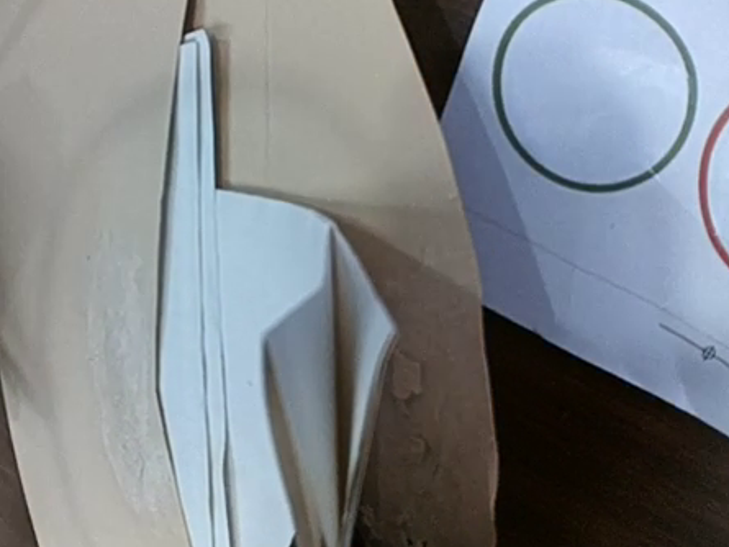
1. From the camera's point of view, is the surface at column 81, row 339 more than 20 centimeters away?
no
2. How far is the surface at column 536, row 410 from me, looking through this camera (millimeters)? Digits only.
93
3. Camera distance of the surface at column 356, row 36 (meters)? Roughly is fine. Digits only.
0.09
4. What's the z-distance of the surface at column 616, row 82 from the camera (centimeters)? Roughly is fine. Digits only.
8
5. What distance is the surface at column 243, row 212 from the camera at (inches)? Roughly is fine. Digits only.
4
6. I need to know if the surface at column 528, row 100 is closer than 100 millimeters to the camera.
yes
